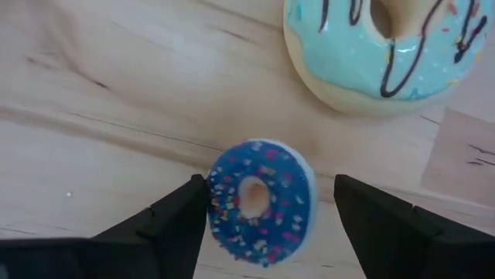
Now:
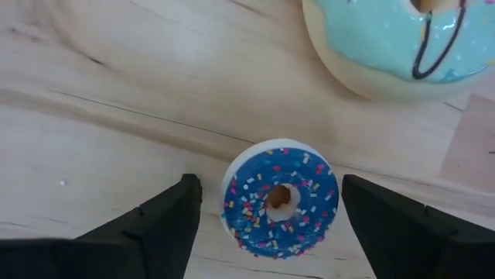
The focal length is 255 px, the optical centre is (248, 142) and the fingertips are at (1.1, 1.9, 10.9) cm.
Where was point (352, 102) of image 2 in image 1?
[333, 117]
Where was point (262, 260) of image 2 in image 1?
[243, 263]
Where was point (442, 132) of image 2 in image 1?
[421, 143]
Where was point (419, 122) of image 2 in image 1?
[399, 133]
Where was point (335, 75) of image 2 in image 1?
[315, 94]
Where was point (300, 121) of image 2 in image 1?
[286, 135]
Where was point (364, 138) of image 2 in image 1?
[347, 149]
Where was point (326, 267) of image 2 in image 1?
[312, 274]
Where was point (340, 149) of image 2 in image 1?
[324, 160]
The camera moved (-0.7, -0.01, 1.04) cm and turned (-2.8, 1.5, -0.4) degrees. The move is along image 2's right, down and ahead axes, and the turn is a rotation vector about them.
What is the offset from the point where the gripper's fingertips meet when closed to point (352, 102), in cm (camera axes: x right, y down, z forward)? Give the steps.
Match in image 1: (333, 117)
Lens distortion: small
With the camera's turn undone = (333, 117) rotated by (2.8, -1.5, 0.4) degrees = (326, 105)
Shift in x = 326 − 352 = -26 px
Pixels from centre = 326 − 248 = 78 px
Depth = (focal length × move right − pixels from centre × move ahead) / shift = (255 × (-0.7) − 78 × 1.04) / (-26) = (-178.5 − 81.12) / (-26) = -259.62 / (-26) = 10.0 cm
Right of the camera = (x − centre x) × depth / focal length = (352 − 248) × 10.0 / 255 = 4.1 cm
Down from the camera = (y − centre y) × depth / focal length = (102 − 142) × 10.0 / 255 = -1.6 cm
Offset = (right, down, depth) − fingertips = (4.1, -1.6, 10.0) − (1.1, 1.9, 10.9) = (3.0, -3.5, -0.9) cm
Is that point where the fingertips would close? no
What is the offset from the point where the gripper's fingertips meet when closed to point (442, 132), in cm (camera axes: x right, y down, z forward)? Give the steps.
Match in image 1: (421, 143)
Lens distortion: small
With the camera's turn undone = (421, 143) rotated by (2.8, -1.5, 0.4) degrees = (412, 132)
Shift in x = 412 − 442 = -30 px
Pixels from centre = 412 − 248 = 164 px
Depth = (focal length × move right − pixels from centre × move ahead) / shift = (255 × (-0.7) − 164 × 1.04) / (-30) = (-178.5 − 170.56) / (-30) = -349.06 / (-30) = 11.6 cm
Right of the camera ≈ 9.0 cm
Down from the camera ≈ -0.5 cm
Offset = (right, down, depth) − fingertips = (9.0, -0.5, 11.6) − (1.1, 1.9, 10.9) = (7.9, -2.4, 0.7) cm
Is that point where the fingertips would close? no
